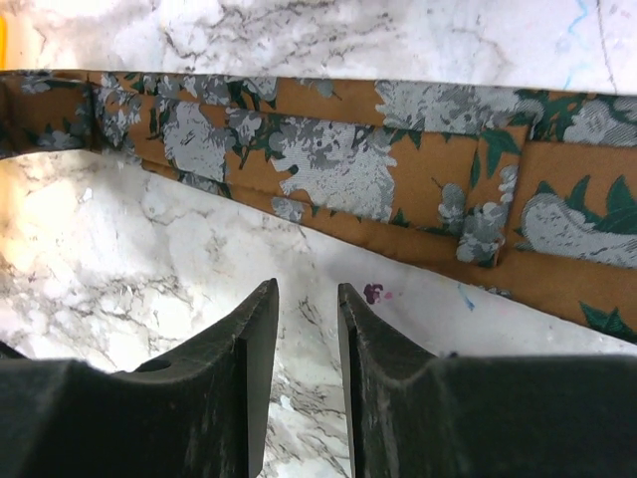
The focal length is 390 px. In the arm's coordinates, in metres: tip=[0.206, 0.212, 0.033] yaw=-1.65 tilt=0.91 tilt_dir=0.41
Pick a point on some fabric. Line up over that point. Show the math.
Fabric: at (501, 189)
Going straight down, the gripper lands at: (334, 282)
Gap right in the image ≈ 0.066 m
Gap up in the image ≈ 0.037 m
Image right, in the arm's axes = (cos(yaw), sin(yaw)) = (cos(-1.65), sin(-1.65)) = (-0.079, -0.997)
Image up, in the arm's axes = (-sin(yaw), cos(yaw)) = (0.997, -0.079)
Move = gap right · image right + gap up · image up = 0.066 · (-0.079, -0.997) + 0.037 · (0.997, -0.079) = (0.032, -0.069) m
Target = tip + move = (0.206, 0.212) + (0.032, -0.069) = (0.238, 0.143) m
Distance to move = √(0.032² + (-0.069)²) = 0.076 m
Lined up before moving (within 0.02 m)? 0.076 ≥ 0.02, so no
